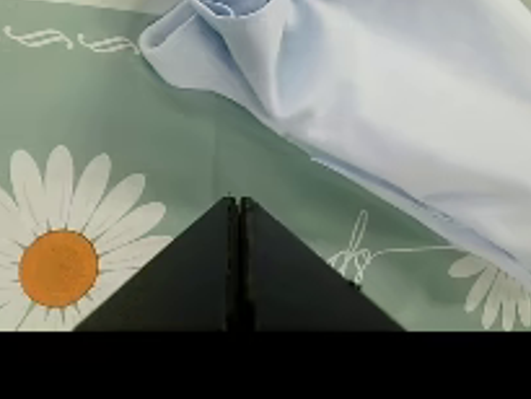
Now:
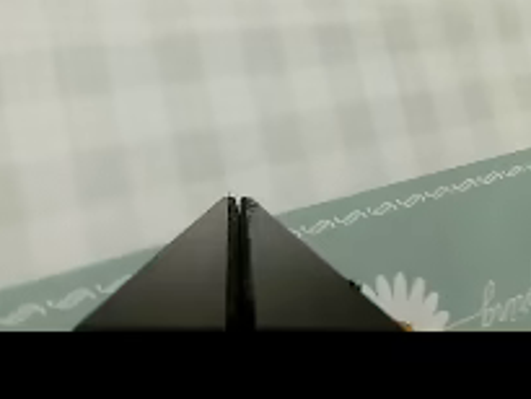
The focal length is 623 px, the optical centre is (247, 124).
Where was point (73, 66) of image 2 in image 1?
out of view
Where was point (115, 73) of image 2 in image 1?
out of view
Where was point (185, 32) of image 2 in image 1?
out of view
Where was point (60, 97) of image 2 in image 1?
out of view
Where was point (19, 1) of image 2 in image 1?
out of view
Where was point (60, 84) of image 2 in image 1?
out of view
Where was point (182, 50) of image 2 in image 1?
out of view
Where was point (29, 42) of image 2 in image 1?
out of view
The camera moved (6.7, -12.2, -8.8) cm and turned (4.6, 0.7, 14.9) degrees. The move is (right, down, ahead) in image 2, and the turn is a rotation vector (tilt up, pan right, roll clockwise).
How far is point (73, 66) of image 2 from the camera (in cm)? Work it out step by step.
In image 1: out of view, so can't triangulate
Depth by eye: about 46.2 cm
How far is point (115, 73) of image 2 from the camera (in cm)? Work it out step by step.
In image 1: out of view, so can't triangulate
Depth by eye: about 47.2 cm
